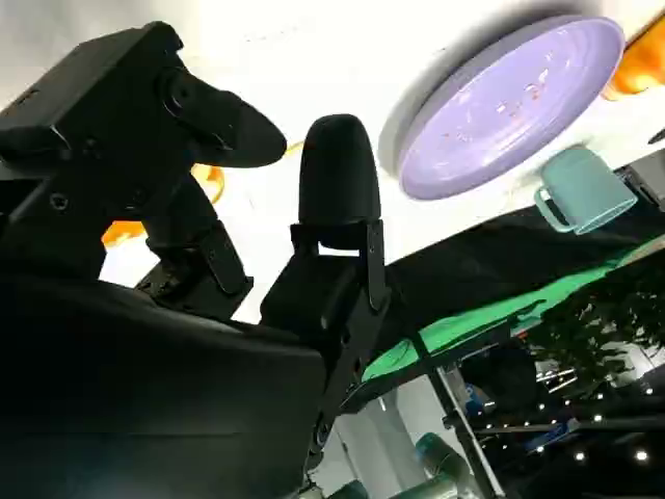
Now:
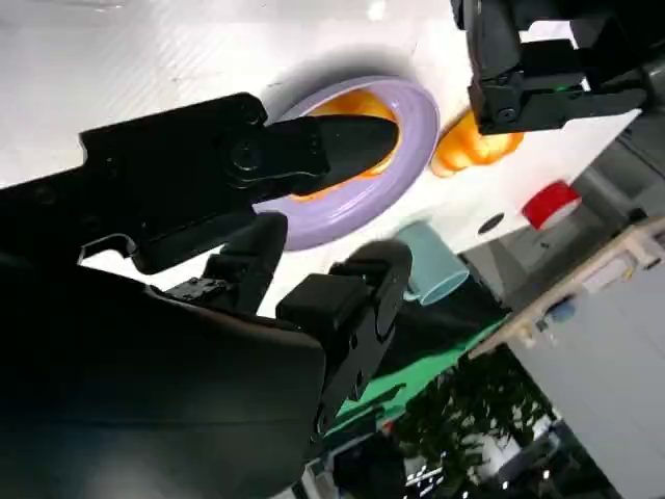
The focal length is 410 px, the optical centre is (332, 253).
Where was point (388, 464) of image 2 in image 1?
[517, 367]
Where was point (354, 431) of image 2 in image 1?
[486, 341]
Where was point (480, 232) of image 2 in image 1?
[650, 142]
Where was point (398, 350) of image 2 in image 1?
[539, 269]
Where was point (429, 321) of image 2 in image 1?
[575, 238]
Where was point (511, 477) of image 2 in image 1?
[657, 385]
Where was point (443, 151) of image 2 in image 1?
[618, 74]
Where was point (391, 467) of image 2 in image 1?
[520, 369]
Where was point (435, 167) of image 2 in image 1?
[607, 92]
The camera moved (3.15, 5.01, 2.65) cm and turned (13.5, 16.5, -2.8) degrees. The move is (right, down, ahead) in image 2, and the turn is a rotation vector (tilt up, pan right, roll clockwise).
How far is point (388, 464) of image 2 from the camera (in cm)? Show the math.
In image 1: (517, 367)
Lens distortion: small
Corrected for the turn = (517, 367) rotated by (-13.5, -16.5, 2.8) degrees = (391, 472)
Disparity in y = 472 - 464 = 8 px, too small to triangulate
Estimated depth ≈ 263.9 cm
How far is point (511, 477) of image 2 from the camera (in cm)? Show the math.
In image 1: (657, 385)
Lens distortion: small
Corrected for the turn = (657, 385) rotated by (-13.5, -16.5, 2.8) degrees = (511, 482)
Disparity in y = 482 - 477 = 5 px, too small to triangulate
Estimated depth ≈ 421.3 cm
